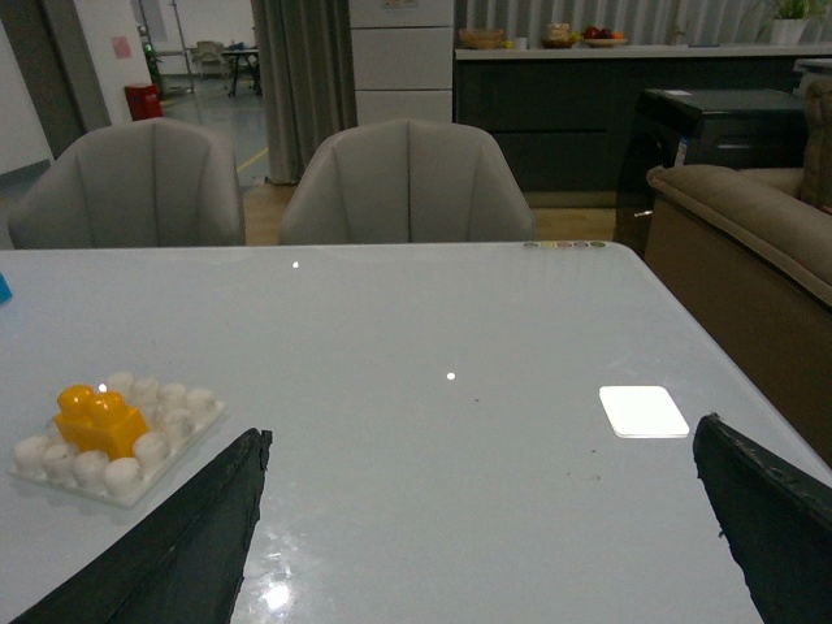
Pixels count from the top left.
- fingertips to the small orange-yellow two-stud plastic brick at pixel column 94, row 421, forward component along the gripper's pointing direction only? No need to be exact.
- ~24 centimeters.
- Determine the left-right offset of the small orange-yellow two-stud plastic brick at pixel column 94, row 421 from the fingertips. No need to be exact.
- Left by 27 centimeters.
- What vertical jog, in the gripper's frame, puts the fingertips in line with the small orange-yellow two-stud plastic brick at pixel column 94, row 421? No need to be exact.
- Down by 21 centimeters.
